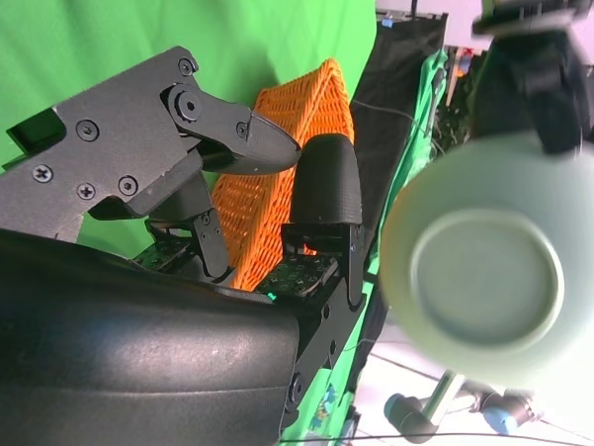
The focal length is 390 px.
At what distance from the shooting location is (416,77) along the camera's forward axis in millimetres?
1101

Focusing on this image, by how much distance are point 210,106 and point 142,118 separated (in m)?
0.025

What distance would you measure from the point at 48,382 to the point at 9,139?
200 millimetres

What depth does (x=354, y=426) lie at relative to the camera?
5.194 ft

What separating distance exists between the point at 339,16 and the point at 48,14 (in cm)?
47.6

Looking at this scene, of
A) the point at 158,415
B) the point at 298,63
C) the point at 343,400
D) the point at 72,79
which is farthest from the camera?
the point at 343,400

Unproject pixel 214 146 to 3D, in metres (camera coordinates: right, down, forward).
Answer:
(-0.028, -0.026, 0.133)

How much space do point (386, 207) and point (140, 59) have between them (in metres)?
0.817

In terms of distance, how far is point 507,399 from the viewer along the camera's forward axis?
4.811ft

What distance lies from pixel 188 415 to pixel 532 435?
2065 millimetres

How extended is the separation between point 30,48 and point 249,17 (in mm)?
232

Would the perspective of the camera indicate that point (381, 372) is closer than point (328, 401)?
No

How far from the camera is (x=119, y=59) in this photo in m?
0.260

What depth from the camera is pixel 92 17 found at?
235 millimetres

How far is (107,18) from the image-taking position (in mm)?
244

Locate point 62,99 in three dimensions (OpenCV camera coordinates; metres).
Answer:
(-0.140, -0.074, 0.231)

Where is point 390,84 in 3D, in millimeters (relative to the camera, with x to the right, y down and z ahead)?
(274, -403, 1109)

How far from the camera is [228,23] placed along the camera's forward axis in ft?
1.177

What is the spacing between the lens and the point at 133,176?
0.106m

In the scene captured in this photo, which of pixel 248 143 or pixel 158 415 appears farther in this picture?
pixel 248 143

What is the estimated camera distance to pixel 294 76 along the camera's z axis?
507 mm

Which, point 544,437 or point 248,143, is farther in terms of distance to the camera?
point 544,437

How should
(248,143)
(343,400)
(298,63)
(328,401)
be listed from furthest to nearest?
1. (343,400)
2. (328,401)
3. (298,63)
4. (248,143)
